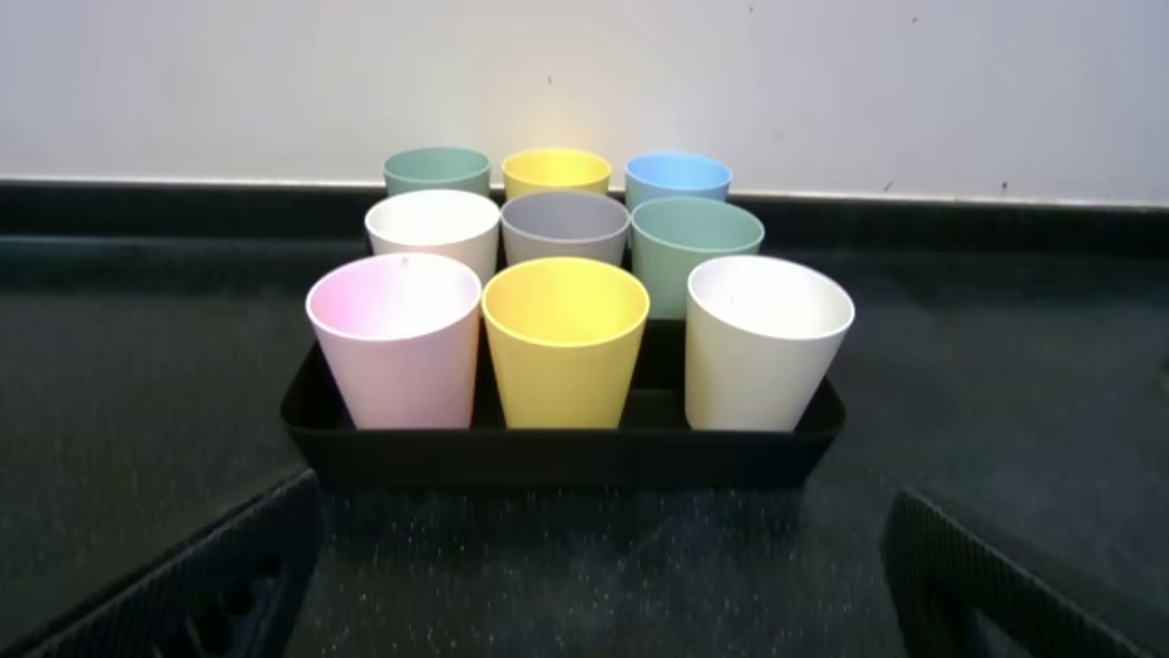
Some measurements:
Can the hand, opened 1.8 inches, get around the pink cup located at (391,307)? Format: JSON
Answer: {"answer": false}
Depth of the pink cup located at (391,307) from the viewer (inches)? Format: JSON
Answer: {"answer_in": 11}
